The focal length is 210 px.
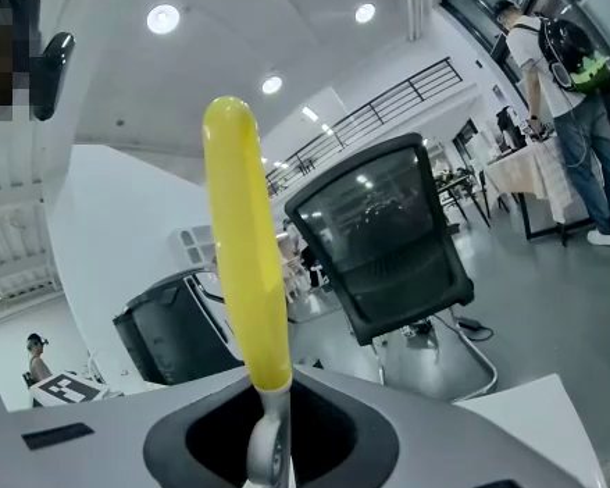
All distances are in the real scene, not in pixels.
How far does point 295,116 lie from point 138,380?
250.84 inches

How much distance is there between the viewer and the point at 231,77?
4.115m

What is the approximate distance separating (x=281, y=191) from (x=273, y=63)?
340.9 centimetres

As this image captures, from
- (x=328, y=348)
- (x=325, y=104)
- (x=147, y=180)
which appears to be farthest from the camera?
(x=325, y=104)

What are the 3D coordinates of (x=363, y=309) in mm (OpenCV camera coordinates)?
(218, 239, 747)

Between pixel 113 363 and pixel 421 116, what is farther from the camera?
pixel 421 116

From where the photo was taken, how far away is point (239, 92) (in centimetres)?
460.1

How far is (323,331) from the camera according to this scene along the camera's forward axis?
6.592 feet

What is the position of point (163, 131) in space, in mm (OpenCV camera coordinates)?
(-3517, -2943, 4360)

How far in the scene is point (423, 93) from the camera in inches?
162.96

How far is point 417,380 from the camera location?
0.849 m

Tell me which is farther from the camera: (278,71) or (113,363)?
(278,71)

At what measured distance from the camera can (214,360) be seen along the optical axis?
3.904 ft

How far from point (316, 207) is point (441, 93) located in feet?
18.302

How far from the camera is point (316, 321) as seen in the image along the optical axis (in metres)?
2.361

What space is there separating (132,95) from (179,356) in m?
5.052

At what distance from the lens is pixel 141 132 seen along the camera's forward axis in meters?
3.938
